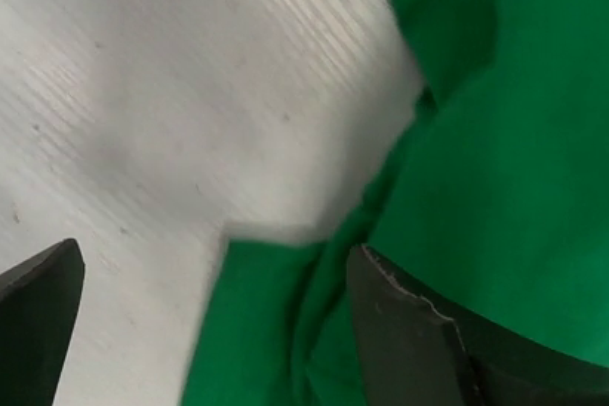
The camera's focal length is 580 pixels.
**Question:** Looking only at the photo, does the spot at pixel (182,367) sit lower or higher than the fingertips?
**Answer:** lower

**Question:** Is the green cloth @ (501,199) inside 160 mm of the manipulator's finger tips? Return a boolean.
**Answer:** true

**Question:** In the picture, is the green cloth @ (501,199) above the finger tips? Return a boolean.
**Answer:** true

